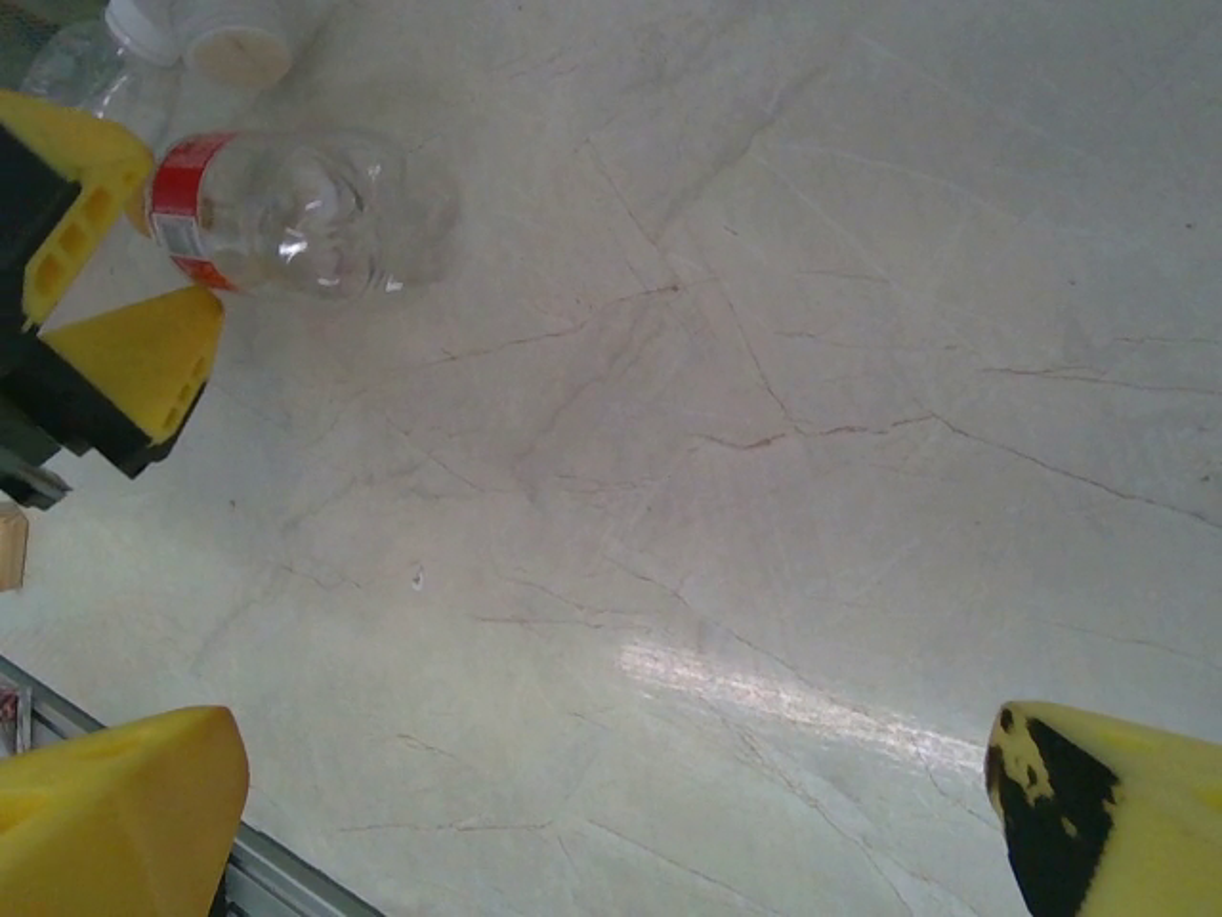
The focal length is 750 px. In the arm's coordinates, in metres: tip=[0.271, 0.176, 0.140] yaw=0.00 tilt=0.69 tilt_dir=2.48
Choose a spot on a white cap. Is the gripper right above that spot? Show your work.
White cap: at (134, 29)
Spot straight below the gripper: (874, 564)
Error right in the picture ≈ -0.317 m
Error up in the picture ≈ 0.216 m
Picture right, in the arm's axes = (cos(yaw), sin(yaw)) = (cos(0.00), sin(0.00)) = (1.000, 0.000)
Picture up, in the arm's axes = (-sin(yaw), cos(yaw)) = (0.000, 1.000)
Move = error right × picture right + error up × picture up = -0.317 × (1.000, 0.000) + 0.216 × (0.000, 1.000) = (-0.317, 0.216) m
Goal = tip + move = (0.271, 0.176) + (-0.317, 0.216) = (-0.046, 0.392) m
Length of the move = √((-0.317)² + 0.216²) = 0.384 m
Lined up (within 0.02 m)? 0.384 ≥ 0.02, so no
